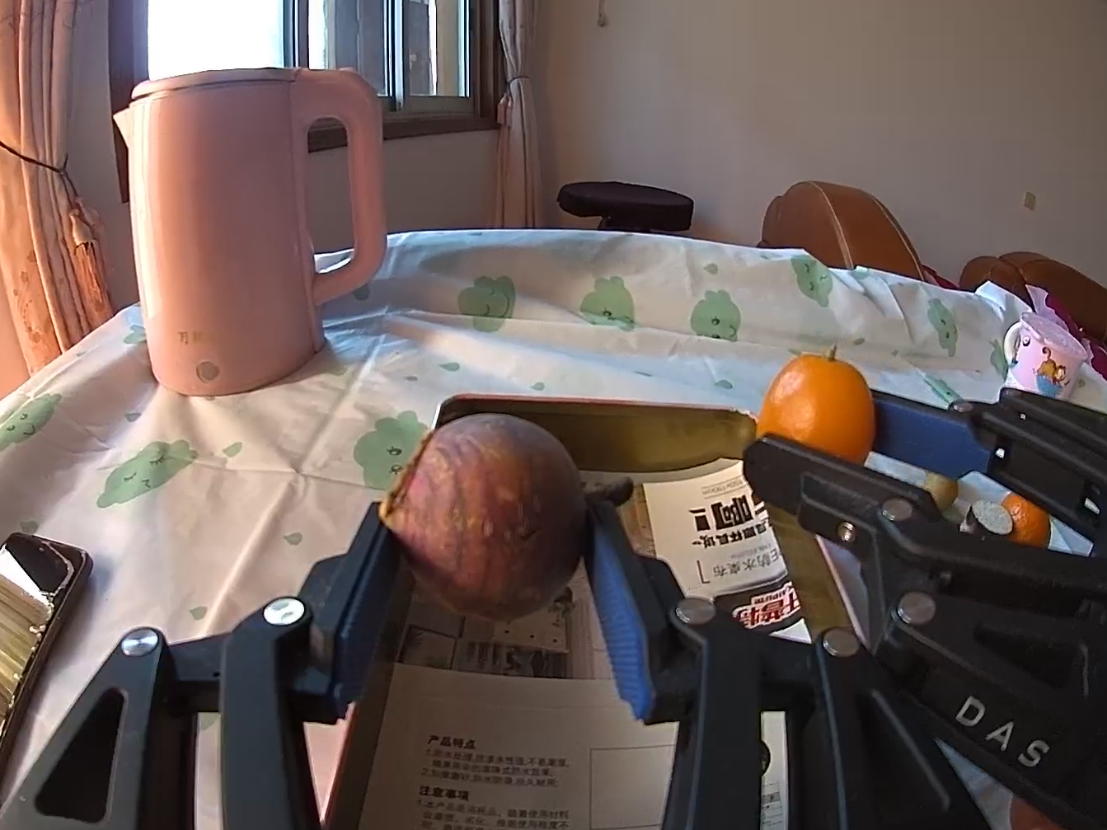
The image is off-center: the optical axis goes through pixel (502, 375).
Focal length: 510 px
Query: Assuming the axes x right, y down, z forward, what is the location of the pink kettle in inches relative to the camera?
Result: (-6.5, -2.5, 11.4)
